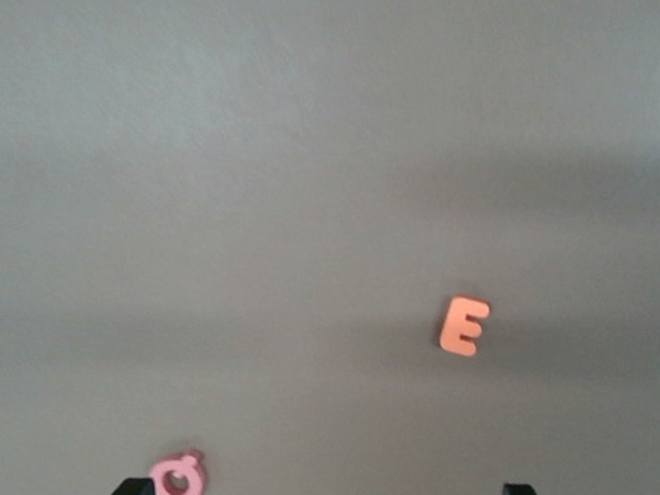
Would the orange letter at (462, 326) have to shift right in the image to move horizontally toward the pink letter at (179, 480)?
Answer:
no
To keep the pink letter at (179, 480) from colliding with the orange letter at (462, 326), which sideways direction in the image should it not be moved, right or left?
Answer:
right
